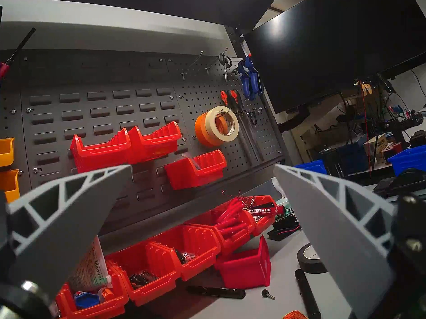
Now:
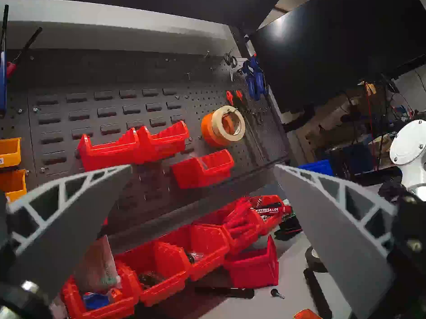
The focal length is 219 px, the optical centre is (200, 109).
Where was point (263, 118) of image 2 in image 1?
[258, 118]
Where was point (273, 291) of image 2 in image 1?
[264, 291]
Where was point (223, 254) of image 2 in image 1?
[214, 255]
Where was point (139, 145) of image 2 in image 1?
[130, 145]
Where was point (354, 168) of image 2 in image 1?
[347, 169]
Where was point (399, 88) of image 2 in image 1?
[395, 88]
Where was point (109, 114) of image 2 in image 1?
[102, 114]
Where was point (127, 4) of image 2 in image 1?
[121, 4]
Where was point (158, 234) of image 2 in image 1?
[150, 234]
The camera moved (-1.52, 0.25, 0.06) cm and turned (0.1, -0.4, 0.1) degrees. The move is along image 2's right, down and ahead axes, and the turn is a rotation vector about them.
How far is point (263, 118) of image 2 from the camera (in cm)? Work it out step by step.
Match in image 1: (258, 118)
Lens distortion: small
Without the rotation = (258, 118) rotated by (-0.1, 0.4, -0.1) degrees = (260, 118)
Parallax in x = 260 - 263 = -3 px, too small to triangulate
Depth by eye ≈ 97.0 cm
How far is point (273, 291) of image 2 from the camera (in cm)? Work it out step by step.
Match in image 1: (264, 291)
Lens distortion: too large to triangulate
Depth by eye ≈ 38.1 cm
